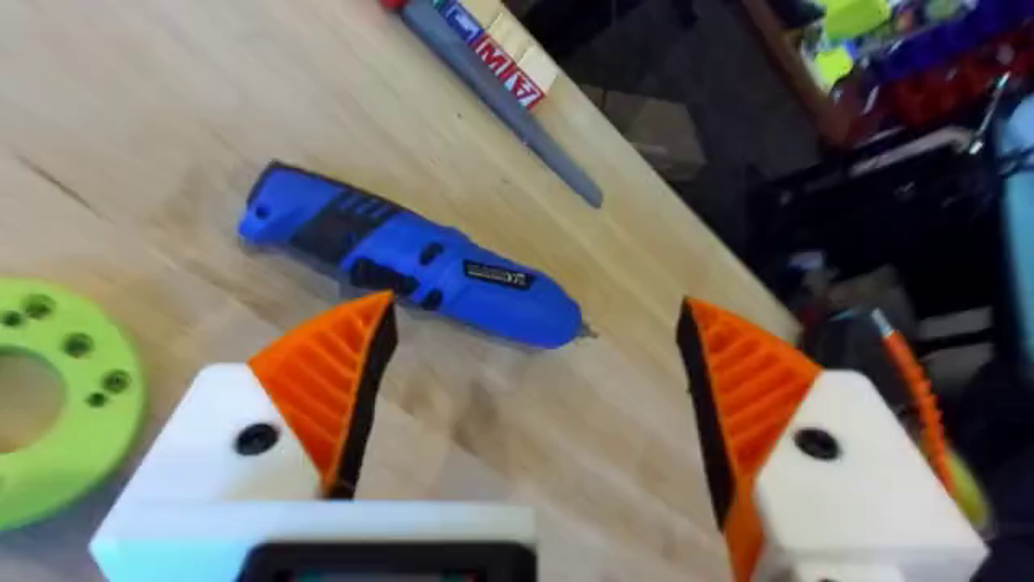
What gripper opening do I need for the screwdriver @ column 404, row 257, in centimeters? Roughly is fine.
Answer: About 4 centimeters across.
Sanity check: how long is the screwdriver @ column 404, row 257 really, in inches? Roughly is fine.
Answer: Around 8 inches, longest side.
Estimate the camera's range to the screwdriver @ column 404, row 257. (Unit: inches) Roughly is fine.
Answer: Approximately 12 inches.
